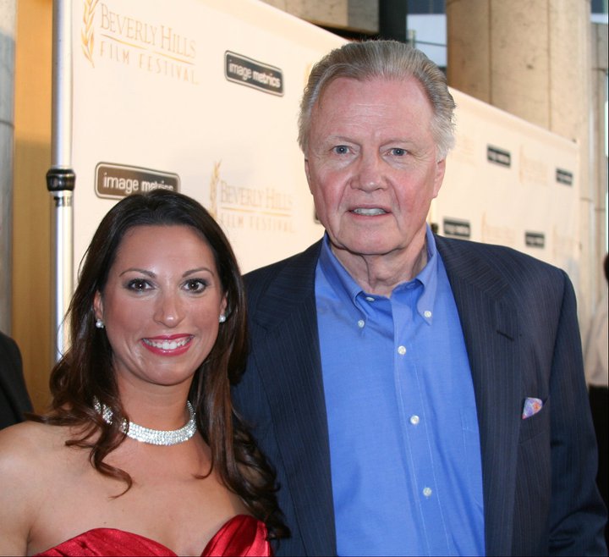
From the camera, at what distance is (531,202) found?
20.7 feet

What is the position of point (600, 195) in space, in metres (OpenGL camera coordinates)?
(4.85, 1.36, -13.34)

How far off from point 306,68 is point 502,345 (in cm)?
197

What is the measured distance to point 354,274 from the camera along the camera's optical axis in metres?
2.17

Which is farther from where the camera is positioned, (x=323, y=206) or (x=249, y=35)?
(x=249, y=35)

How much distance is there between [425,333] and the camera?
208cm

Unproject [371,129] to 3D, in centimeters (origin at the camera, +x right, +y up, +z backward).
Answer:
(17, 38, -209)

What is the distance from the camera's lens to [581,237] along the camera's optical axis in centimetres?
822

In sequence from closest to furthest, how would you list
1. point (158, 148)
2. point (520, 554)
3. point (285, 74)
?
1. point (520, 554)
2. point (158, 148)
3. point (285, 74)

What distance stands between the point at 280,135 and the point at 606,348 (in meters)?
3.24

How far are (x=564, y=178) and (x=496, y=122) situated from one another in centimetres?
158

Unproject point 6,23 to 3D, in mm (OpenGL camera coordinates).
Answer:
(-1024, 876, -2801)

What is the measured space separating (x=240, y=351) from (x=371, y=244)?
0.44 meters

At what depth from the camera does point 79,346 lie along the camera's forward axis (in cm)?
203

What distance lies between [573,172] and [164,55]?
5.14 meters

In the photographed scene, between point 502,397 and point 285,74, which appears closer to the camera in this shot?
point 502,397

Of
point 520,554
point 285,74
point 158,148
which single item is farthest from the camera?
point 285,74

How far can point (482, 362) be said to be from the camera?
2.04 meters

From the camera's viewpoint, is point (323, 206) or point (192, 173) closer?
point (323, 206)

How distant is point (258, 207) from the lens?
3377 millimetres

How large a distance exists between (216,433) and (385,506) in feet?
1.60

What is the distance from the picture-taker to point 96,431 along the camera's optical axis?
1904 millimetres

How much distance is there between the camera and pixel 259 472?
81.7 inches
